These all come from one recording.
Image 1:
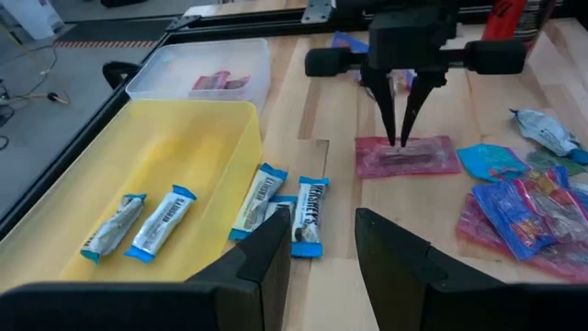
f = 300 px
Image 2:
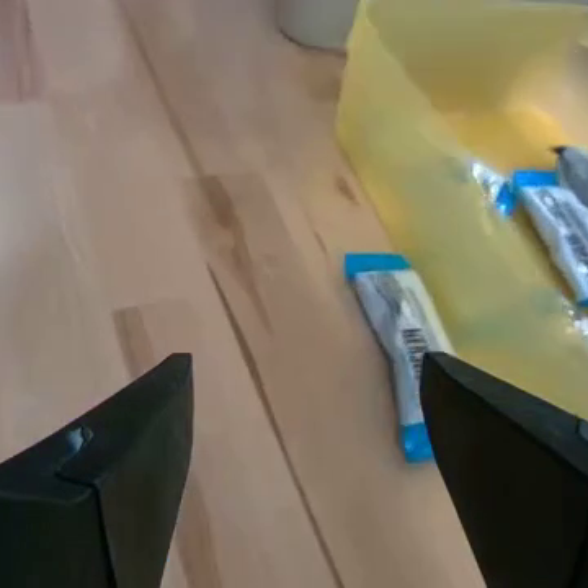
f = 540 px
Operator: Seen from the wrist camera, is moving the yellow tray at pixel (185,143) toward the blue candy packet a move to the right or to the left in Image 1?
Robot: Right
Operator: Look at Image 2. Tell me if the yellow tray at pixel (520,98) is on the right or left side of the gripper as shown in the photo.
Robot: Right
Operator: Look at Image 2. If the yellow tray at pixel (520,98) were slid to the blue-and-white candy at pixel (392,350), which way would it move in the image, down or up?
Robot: Down
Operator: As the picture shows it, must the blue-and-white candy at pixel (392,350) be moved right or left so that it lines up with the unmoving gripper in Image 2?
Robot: Left
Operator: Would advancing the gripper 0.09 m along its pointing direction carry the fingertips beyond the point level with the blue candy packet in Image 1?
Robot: No
